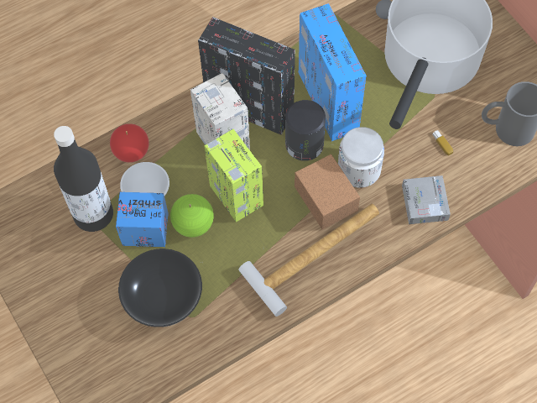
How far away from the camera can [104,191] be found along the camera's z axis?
6.211 ft

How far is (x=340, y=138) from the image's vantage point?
2052 mm

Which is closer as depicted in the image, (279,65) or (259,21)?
(279,65)

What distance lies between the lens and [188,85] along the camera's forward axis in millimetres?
3170

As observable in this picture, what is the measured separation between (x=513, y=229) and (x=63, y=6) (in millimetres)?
1561

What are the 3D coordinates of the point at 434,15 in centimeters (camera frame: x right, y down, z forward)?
(34.0, -38.1, 217.2)

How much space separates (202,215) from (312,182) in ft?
0.692

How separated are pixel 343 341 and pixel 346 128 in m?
0.939

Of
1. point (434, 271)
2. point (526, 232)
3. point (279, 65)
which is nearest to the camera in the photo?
point (279, 65)

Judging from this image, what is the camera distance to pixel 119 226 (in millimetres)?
1882

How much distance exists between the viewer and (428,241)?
1958mm

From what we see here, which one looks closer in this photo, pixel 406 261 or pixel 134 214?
pixel 134 214

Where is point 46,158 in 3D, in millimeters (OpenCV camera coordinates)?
(-643, -125, 3068)

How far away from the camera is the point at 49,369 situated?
1858 mm

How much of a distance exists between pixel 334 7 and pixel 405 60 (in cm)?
130.2

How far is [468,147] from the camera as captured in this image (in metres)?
2.042

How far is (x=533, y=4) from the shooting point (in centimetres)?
208.3
